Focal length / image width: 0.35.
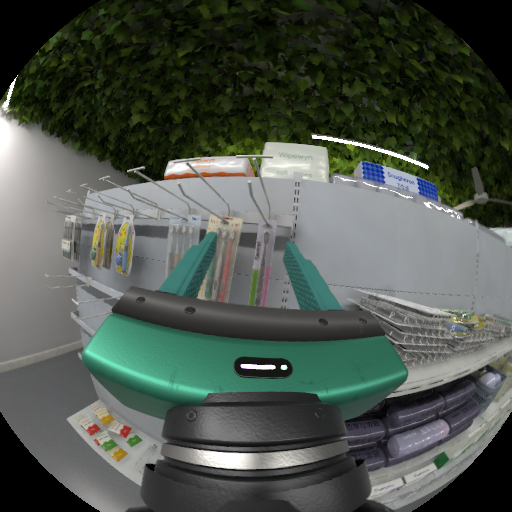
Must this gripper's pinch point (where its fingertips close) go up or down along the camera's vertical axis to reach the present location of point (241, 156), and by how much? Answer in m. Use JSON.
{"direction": "up", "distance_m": 0.128}

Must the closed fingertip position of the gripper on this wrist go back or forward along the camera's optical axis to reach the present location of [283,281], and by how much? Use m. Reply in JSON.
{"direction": "forward", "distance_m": 0.302}

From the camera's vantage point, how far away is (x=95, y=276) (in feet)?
2.20

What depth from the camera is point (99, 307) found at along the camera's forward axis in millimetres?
660

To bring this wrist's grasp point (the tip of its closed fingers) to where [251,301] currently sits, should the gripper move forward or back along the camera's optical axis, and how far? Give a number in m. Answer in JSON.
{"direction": "forward", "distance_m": 0.236}

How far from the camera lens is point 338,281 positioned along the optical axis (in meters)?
0.48

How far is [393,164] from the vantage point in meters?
1.26

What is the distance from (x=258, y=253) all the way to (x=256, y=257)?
0.01 m

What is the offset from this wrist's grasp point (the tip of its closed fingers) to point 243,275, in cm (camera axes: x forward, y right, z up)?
(32.4, -3.1, -6.9)

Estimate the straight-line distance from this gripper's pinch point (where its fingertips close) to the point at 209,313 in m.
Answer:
0.14

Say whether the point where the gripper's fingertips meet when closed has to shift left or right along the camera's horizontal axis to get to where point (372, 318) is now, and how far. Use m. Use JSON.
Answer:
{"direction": "right", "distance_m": 0.068}

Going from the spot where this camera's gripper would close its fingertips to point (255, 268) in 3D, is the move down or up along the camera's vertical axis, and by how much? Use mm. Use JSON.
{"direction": "down", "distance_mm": 42}

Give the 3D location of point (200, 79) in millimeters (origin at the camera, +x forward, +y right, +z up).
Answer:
(750, -371, 1179)

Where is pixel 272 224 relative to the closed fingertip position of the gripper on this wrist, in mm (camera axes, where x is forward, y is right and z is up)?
(223, 46, 65)

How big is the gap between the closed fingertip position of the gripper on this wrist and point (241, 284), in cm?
33.9

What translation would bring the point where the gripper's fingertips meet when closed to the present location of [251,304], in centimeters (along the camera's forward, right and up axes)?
(23.6, -0.6, -13.3)

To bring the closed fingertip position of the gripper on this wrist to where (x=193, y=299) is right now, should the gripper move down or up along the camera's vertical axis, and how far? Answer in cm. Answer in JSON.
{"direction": "down", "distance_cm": 3.0}

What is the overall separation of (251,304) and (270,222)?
209mm

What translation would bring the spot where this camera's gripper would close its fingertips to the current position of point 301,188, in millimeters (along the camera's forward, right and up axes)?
(303, 144, 194)

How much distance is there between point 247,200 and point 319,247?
25.8 centimetres
